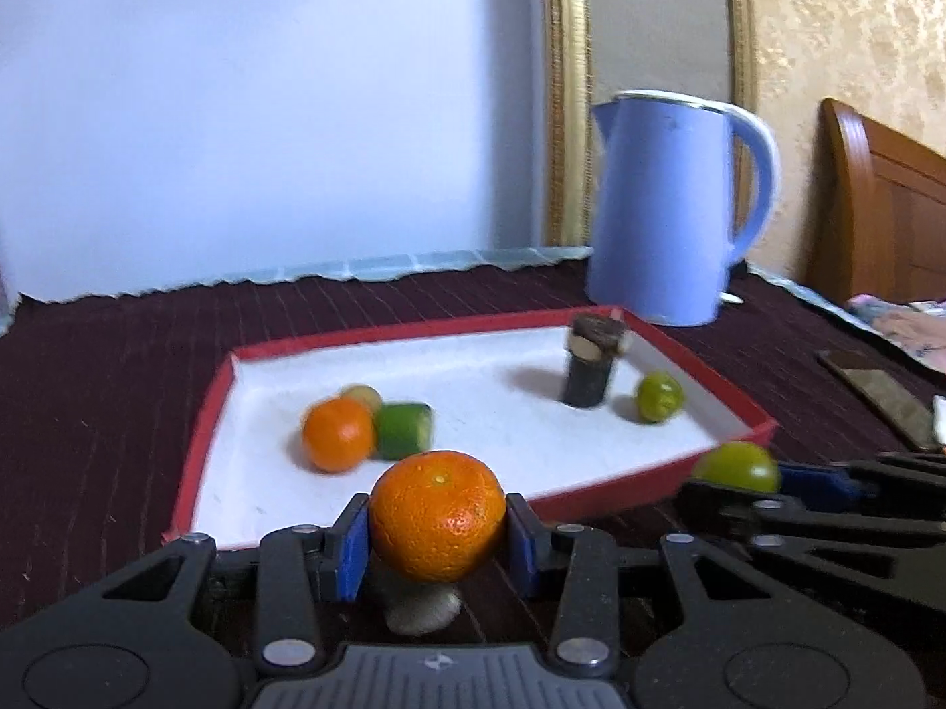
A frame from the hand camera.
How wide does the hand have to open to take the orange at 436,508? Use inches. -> 1.5
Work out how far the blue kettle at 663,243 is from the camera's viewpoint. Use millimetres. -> 434
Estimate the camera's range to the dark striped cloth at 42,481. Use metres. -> 0.254
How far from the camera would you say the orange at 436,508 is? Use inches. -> 5.1
